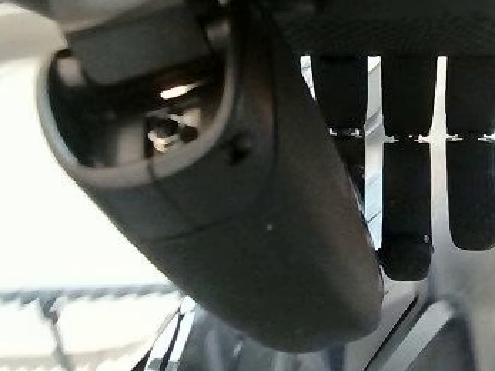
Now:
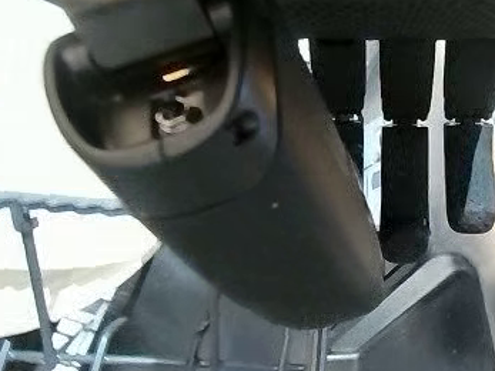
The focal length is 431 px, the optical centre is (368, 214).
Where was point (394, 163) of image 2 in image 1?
moved
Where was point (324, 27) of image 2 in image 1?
on the gripper
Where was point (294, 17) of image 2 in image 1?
on the gripper
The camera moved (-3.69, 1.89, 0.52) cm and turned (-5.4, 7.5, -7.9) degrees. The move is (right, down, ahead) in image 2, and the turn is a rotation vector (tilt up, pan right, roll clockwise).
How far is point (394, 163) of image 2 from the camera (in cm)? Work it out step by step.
Same point in image 1: it moved, so can't triangulate
Depth ≈ 14.1 cm
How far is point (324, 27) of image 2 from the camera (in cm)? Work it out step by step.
Same point in image 1: it moves with the camera, so can't triangulate
Depth ≈ 7.0 cm
